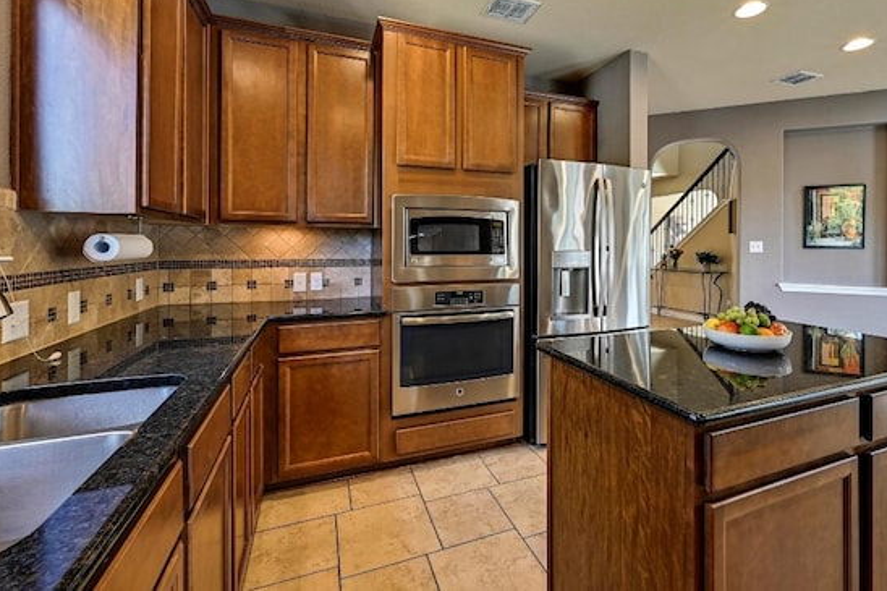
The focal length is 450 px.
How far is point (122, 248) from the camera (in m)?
1.775
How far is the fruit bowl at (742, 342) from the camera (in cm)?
153.1
